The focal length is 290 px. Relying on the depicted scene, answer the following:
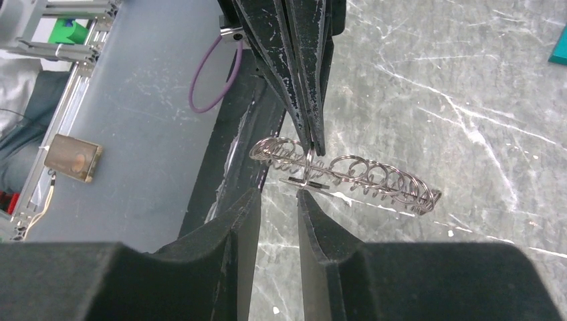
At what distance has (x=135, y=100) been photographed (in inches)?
23.07

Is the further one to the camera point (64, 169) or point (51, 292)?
point (64, 169)

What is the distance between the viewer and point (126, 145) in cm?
56.4

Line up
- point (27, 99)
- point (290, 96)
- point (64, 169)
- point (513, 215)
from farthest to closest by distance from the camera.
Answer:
point (27, 99)
point (64, 169)
point (513, 215)
point (290, 96)

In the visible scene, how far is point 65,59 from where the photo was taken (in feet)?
2.265

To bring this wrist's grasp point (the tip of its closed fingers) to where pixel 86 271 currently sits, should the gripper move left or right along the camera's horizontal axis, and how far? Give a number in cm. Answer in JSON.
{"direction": "left", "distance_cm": 1.6}

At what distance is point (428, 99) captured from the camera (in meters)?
0.386

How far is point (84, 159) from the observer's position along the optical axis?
1.901 ft

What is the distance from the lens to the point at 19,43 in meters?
0.741

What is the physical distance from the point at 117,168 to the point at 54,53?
1.294 feet

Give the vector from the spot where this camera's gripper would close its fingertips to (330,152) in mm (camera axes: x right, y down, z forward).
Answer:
(66, -28, 268)

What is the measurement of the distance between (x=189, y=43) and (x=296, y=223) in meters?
0.410

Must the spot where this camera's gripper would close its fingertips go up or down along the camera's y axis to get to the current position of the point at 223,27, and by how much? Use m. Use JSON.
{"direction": "up", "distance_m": 0.101}

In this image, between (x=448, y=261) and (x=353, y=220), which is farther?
(x=353, y=220)

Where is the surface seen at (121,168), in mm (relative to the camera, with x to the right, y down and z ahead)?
(-322, 17, 555)

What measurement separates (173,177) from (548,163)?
0.525 m

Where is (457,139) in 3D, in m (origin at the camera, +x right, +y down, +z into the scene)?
(0.212, -0.025, 0.362)

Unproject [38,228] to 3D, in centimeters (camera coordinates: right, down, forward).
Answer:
(-52.7, 14.6, 60.4)

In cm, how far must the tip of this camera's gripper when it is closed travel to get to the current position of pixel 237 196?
31.3

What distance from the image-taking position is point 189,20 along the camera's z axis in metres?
0.584

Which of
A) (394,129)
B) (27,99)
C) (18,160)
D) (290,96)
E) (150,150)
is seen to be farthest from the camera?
(27,99)

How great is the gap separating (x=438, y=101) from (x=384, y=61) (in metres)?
0.097

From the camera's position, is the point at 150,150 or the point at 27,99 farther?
the point at 27,99

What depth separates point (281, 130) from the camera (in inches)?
17.88

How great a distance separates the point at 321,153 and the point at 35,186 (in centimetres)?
75.8

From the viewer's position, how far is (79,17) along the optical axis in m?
0.728

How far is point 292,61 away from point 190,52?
491 mm
